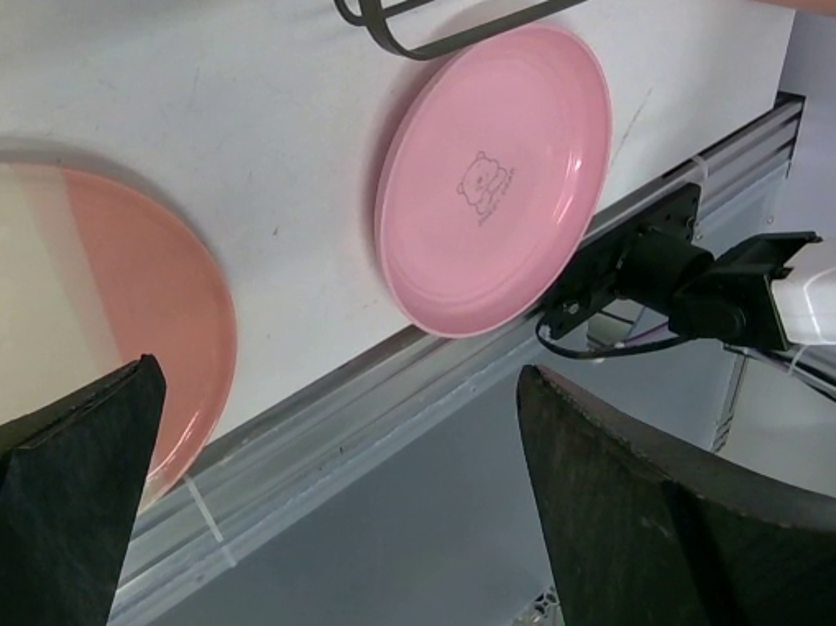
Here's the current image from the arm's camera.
If this photo were mirrored left to right, would the part of the cream-and-pink plate at (x=2, y=285) end up on the right half? yes
Where should a robot be, left or right of the cream-and-pink plate at (x=2, y=285), to push it away from the side edge of the picture it's nearest? left
